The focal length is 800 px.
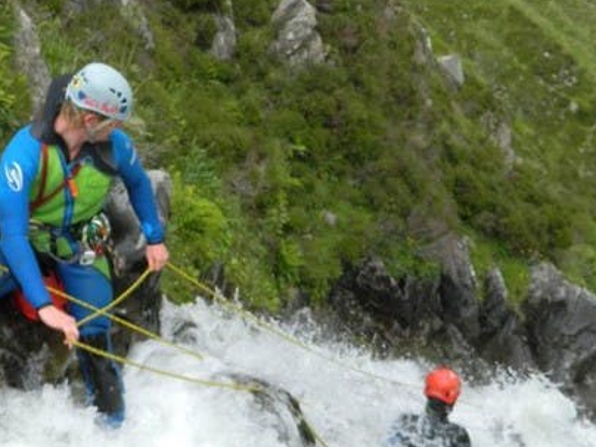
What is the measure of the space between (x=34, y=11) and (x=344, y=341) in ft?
27.4

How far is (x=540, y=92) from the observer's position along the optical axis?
37.1 meters

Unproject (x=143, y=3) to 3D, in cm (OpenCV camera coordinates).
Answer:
(-325, -465, 1653)

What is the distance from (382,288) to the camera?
55.5 feet

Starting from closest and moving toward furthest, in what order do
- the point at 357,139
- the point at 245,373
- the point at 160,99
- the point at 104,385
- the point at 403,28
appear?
the point at 104,385, the point at 245,373, the point at 160,99, the point at 357,139, the point at 403,28

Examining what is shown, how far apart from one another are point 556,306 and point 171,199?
11.8m

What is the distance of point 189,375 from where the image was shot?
421 inches

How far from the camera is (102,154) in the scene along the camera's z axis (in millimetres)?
7923

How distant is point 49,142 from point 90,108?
59 cm

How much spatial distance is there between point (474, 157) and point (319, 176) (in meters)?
6.15

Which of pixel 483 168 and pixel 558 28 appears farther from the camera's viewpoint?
pixel 558 28

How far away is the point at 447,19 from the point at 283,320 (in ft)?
81.1

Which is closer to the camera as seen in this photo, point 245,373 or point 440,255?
point 245,373

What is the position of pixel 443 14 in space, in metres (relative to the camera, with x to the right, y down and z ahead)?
(6.25, -9.18, 36.08)

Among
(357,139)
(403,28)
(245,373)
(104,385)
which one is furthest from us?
(403,28)

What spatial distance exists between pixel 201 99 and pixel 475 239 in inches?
318

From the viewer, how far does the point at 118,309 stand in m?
9.97

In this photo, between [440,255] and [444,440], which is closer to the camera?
[444,440]

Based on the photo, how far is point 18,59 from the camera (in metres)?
10.0

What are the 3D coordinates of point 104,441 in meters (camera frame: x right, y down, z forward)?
(-2.21, 2.50, 8.87)

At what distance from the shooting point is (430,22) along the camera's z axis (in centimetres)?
3516

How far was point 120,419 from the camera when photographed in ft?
29.6

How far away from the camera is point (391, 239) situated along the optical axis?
57.8 ft
